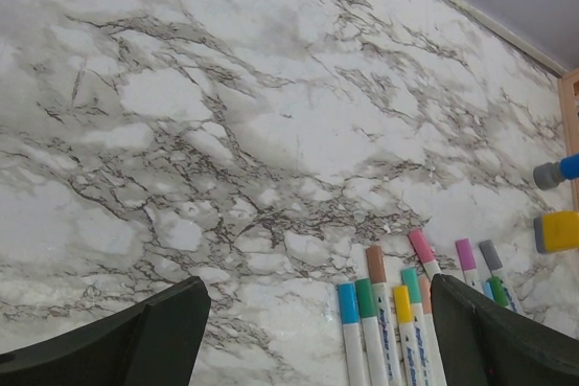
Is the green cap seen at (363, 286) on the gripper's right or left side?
right
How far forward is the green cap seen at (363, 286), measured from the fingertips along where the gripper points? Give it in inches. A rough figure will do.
4
